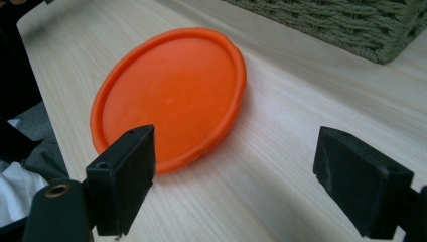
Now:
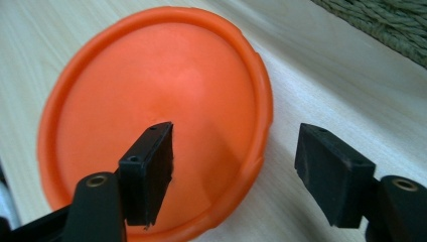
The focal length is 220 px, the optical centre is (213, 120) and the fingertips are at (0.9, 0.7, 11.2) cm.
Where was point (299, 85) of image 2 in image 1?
[268, 69]
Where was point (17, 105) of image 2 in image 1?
[72, 105]
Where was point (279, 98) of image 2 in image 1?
[255, 78]
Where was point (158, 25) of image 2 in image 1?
[173, 41]
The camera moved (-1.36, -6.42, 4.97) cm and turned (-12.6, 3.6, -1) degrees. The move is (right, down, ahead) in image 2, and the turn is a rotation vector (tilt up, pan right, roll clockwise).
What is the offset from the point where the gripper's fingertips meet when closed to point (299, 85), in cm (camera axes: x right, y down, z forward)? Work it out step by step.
Same point in image 1: (268, 69)
Lens distortion: small
Corrected for the turn = (268, 69) rotated by (12.6, -3.6, 1) degrees = (259, 16)
Shift in y = 16 − 85 = -69 px
Pixels from centre = 16 − 120 = -104 px
Depth = (focal length × move down − pixels from centre × move ahead) / shift = (220 × (-6.42) − (-104) × 4.97) / (-69) = (-1412.4 − (-516.88)) / (-69) = -895.52 / (-69) = 13.0 cm
Right of the camera = (x − centre x) × depth / focal length = (299 − 213) × 13.0 / 220 = 5.1 cm
Down from the camera = (y − centre y) × depth / focal length = (85 − 120) × 13.0 / 220 = -2.1 cm
Offset = (right, down, depth) − fingertips = (5.1, -2.1, 13.0) − (0.9, 0.7, 11.2) = (4.2, -2.8, 1.8) cm
Between the fingers? no
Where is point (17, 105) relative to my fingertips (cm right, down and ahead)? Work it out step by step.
Same point in image 1: (72, 105)
Lens distortion: small
Corrected for the turn = (72, 105) rotated by (12.6, -3.6, 1) degrees = (46, 50)
Shift in y = 50 − 105 = -55 px
Pixels from centre = 50 − 120 = -70 px
Depth = (focal length × move down − pixels from centre × move ahead) / shift = (220 × (-6.42) − (-70) × 4.97) / (-55) = (-1412.4 − (-347.9)) / (-55) = -1064.5 / (-55) = 19.4 cm
Right of the camera ≈ -17.5 cm
Down from the camera ≈ -1.4 cm
Offset = (right, down, depth) − fingertips = (-17.5, -1.4, 19.4) − (0.9, 0.7, 11.2) = (-18.4, -2.1, 8.2) cm
Between the fingers? no
